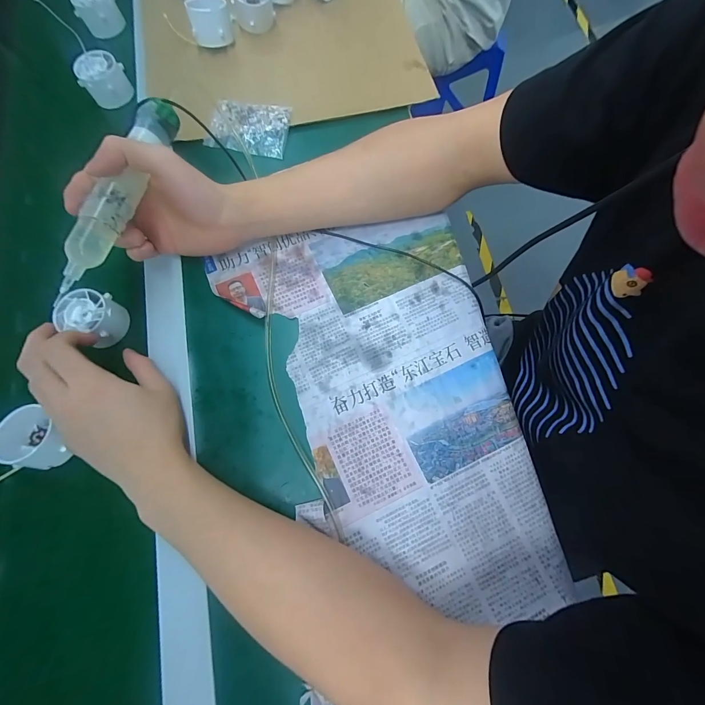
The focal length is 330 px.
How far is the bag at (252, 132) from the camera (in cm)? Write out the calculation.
Opposite edges: (211, 121), (288, 134)
Actual size: about 9.6 cm
Size in the image = sqrt((288 - 211)^2 + (134 - 121)^2) = 78 px
Depth = focal length * actual size / size in the image = 330 * 9.6 / 78 = 40.6 cm
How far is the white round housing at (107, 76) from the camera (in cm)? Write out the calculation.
Opposite edges: (81, 54), (127, 103)
Actual size: about 8.6 cm
Size in the image = sqrt((127 - 81)^2 + (103 - 54)^2) = 67 px
Depth = focal length * actual size / size in the image = 330 * 8.6 / 67 = 42.4 cm
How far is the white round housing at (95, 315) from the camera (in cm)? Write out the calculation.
Opposite edges: (51, 319), (130, 319)
Actual size: about 7.9 cm
Size in the image = 130 - 51 = 79 px
Depth = focal length * actual size / size in the image = 330 * 7.9 / 79 = 33.0 cm
